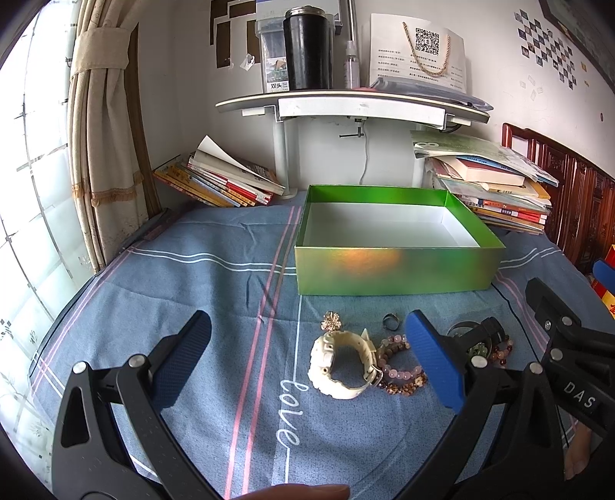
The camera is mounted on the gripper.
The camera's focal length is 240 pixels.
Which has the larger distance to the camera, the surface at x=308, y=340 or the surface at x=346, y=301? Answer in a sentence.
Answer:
Between the surface at x=308, y=340 and the surface at x=346, y=301, the one lying at greater depth is the surface at x=346, y=301.
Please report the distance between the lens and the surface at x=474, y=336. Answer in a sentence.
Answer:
Seen from the camera, the surface at x=474, y=336 lies at a depth of 18 centimetres.
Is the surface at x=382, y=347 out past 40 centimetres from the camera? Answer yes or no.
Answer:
No
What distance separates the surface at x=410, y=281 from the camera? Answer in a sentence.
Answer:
The estimated depth of the surface at x=410, y=281 from the camera is 26 centimetres.
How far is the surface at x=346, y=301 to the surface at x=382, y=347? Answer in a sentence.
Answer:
The surface at x=382, y=347 lies at a distance from the surface at x=346, y=301 of about 8 centimetres.
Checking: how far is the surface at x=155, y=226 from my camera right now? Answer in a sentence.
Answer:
From where the picture was taken, the surface at x=155, y=226 is about 46 centimetres away.
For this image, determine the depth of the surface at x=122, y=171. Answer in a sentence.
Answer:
The camera's distance to the surface at x=122, y=171 comes out to 35 centimetres.
